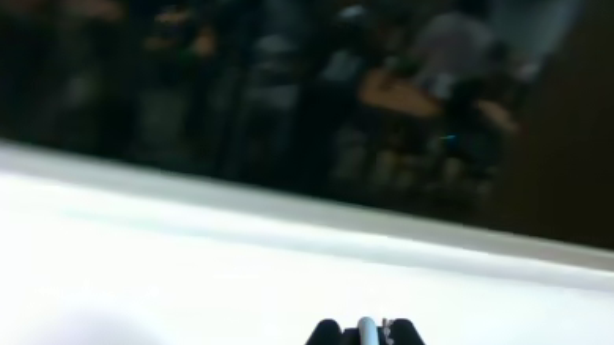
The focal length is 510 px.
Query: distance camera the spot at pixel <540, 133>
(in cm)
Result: It's roughly 53.0 centimetres from the lens.
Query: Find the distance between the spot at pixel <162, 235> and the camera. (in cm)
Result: Depth: 41.0 centimetres.
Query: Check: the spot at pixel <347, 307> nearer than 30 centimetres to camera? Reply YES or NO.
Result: NO
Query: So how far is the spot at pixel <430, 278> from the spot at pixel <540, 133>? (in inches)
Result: Straight line: 8.0 inches.
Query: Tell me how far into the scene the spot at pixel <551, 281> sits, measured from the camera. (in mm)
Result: It's 516 millimetres away.
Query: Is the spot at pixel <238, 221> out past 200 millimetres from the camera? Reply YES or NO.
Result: YES
